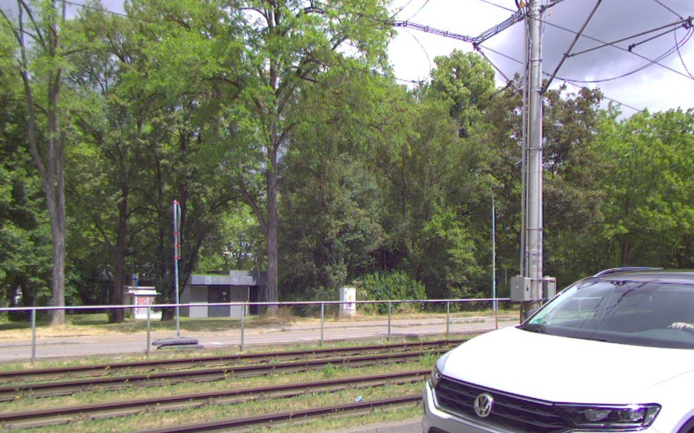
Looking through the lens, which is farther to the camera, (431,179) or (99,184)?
(431,179)

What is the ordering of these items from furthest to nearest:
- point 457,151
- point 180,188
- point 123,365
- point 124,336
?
point 457,151 > point 180,188 > point 124,336 > point 123,365

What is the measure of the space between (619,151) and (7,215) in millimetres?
34882

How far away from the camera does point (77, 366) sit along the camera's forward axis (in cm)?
902

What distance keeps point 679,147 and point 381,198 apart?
17.9 m

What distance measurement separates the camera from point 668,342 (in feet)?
11.9

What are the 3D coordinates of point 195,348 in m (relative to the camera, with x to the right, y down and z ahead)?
(-3.13, 2.60, 11.17)

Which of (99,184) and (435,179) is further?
(435,179)

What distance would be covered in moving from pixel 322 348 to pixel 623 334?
848 centimetres

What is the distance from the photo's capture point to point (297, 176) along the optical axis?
26.5 m

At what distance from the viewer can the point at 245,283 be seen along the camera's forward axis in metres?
51.2

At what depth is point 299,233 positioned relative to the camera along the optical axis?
26.9m

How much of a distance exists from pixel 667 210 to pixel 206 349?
104 feet

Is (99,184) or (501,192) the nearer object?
(99,184)

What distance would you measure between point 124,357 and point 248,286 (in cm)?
4213

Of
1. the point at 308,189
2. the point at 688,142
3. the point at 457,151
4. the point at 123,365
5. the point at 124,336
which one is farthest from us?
the point at 688,142

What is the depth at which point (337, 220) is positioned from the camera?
24719 mm

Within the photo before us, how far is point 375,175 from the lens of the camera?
114 feet

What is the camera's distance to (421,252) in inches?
1169

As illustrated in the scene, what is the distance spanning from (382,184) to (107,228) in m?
16.3

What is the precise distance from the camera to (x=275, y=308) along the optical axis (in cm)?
2147

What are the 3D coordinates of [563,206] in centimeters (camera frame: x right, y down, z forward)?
(1058, -45, 2785)

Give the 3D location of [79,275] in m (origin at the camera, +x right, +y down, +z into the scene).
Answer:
(-25.85, 5.45, 52.67)
